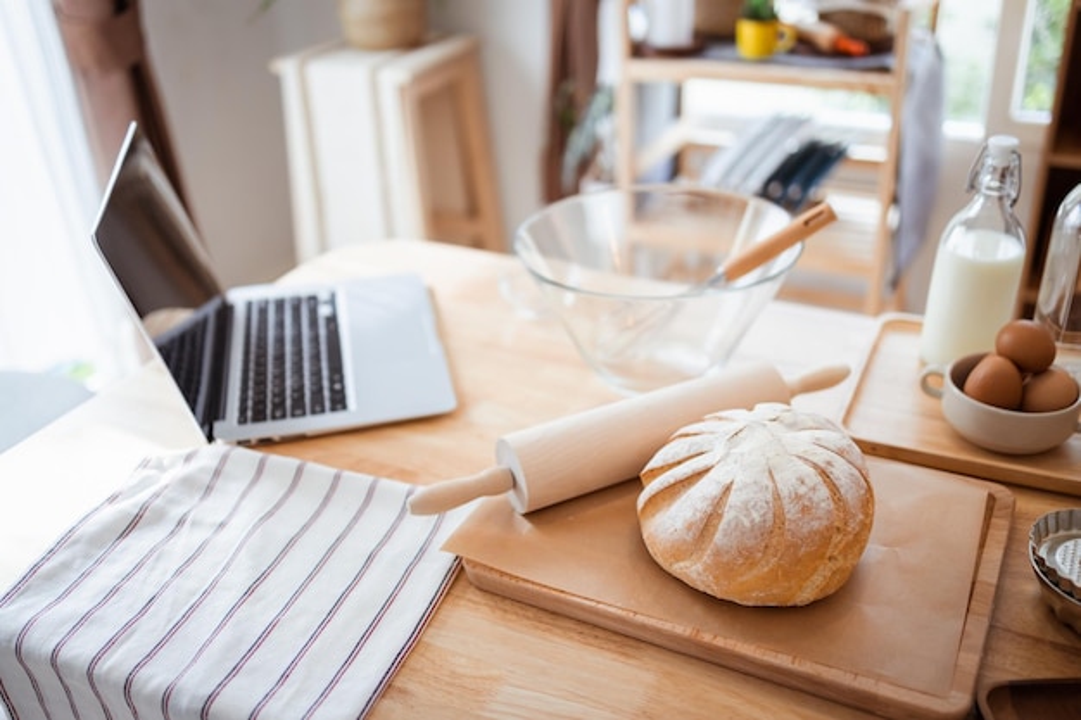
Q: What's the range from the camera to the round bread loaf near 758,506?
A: about 111.0 centimetres
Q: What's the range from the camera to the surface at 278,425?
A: about 139.0 centimetres
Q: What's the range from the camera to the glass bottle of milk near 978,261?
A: about 133.7 centimetres
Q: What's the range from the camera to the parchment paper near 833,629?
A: about 110.4 centimetres
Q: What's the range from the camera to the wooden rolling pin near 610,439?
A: about 124.3 centimetres
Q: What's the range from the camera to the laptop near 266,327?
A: about 155.0 centimetres
